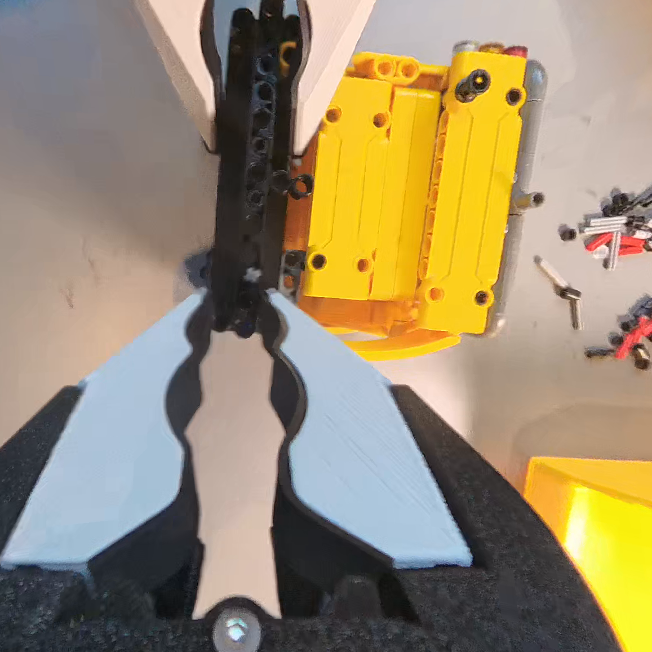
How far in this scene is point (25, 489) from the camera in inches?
2.50

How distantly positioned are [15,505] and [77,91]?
231 millimetres

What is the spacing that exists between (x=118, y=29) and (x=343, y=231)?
0.174 metres

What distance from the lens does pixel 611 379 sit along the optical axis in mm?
332

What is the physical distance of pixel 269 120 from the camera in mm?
148

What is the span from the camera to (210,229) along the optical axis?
24.5 centimetres

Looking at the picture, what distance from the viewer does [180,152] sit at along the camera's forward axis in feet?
0.775

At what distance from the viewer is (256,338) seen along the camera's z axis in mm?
259

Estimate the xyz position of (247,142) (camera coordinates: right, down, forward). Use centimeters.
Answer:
(-2.7, -6.0, 14.6)

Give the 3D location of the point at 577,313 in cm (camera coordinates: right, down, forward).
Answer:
(14.8, -0.7, 31.5)

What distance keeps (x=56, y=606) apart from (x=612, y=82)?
0.367 metres

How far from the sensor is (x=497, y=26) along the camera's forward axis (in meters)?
0.282

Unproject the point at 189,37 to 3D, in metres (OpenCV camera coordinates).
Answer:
(-0.040, -0.080, 0.124)

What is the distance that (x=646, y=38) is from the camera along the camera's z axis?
1.018 ft

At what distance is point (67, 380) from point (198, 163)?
0.458 feet

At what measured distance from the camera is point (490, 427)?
310 millimetres
